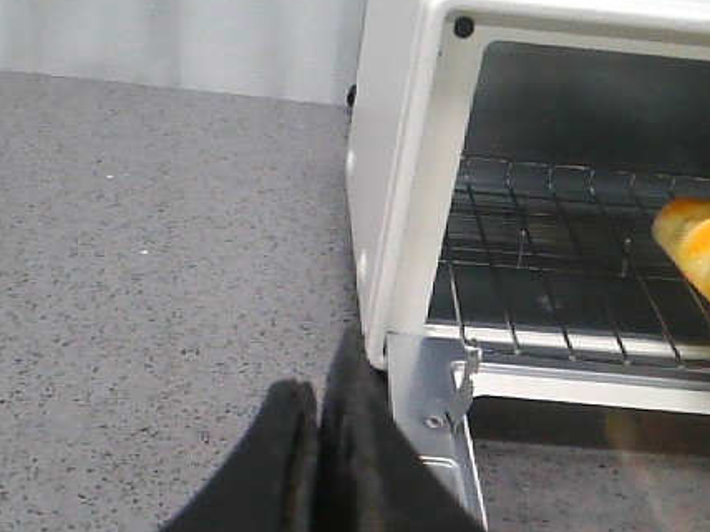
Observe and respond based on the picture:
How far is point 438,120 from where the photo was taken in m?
0.323

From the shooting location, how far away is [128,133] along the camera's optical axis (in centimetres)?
63.0

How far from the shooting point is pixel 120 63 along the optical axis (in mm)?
705

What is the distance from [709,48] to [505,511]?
204mm

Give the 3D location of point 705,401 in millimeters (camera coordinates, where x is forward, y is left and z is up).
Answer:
(379, -160, -62)

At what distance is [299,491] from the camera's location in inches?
3.61

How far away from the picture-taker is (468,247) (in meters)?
0.479

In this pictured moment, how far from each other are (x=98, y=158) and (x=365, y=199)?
25.9 centimetres

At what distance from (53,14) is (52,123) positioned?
0.115m

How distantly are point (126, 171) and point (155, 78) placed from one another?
0.168m

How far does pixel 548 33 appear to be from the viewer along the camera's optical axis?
30.6cm

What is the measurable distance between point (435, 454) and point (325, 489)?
0.746 feet

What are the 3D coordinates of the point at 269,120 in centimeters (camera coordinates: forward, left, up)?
(68.6, 7.2, 12.4)

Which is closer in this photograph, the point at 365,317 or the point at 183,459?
the point at 183,459

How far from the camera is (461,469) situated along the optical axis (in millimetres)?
321

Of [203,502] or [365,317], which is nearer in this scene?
[203,502]

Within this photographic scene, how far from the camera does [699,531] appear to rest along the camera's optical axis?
1.185 feet

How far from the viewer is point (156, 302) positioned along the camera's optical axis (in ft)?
1.482

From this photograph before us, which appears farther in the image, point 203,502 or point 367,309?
point 367,309

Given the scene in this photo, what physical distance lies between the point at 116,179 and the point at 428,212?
0.975 feet

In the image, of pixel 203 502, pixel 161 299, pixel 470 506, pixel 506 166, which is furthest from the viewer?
pixel 506 166

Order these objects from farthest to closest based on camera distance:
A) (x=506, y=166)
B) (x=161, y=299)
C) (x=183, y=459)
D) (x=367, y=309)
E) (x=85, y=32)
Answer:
(x=85, y=32), (x=506, y=166), (x=161, y=299), (x=367, y=309), (x=183, y=459)

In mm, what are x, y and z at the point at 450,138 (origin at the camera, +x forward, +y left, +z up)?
(329, -38, 52)
